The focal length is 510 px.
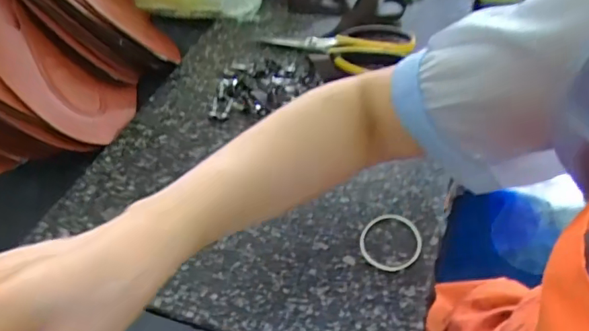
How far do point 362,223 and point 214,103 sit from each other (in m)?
0.232

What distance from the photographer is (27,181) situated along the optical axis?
523 millimetres

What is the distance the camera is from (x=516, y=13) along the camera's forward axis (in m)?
0.289

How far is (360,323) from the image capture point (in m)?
0.396

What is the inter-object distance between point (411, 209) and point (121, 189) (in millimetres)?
280

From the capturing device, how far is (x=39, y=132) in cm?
50.3

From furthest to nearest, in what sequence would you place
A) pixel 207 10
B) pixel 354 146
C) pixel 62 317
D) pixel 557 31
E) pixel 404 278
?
1. pixel 207 10
2. pixel 404 278
3. pixel 354 146
4. pixel 557 31
5. pixel 62 317

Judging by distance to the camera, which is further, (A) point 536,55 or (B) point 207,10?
(B) point 207,10

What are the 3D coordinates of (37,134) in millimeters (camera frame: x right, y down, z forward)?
(-255, -30, 504)

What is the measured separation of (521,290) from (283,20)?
481mm

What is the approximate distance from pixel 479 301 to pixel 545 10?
0.330 metres

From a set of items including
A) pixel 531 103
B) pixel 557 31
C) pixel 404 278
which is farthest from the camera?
pixel 404 278

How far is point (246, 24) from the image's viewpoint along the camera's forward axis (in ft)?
2.427

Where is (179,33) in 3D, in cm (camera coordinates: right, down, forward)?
(-16.8, -19.1, 73.9)

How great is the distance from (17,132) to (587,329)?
0.500m

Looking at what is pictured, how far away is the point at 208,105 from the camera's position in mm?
585

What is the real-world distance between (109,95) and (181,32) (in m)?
0.200

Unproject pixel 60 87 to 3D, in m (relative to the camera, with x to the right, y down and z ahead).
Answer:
(-0.247, -0.082, 0.538)

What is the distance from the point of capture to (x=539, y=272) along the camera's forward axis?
94.4 cm

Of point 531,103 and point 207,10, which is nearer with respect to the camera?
point 531,103

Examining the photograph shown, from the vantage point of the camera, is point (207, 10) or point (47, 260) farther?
point (207, 10)

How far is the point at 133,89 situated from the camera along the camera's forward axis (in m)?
0.604

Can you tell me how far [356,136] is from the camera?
37.2 cm
